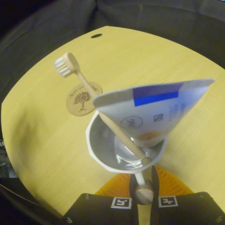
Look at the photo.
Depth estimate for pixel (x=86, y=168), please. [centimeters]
20.0 cm.
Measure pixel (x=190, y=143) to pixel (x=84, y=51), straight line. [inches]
19.9 in.
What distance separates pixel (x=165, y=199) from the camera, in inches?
2.2 in.
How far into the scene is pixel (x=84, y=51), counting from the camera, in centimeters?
41.7 cm.
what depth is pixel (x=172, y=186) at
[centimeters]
7.4 cm.
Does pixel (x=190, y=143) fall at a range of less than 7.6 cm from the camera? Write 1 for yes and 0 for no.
0
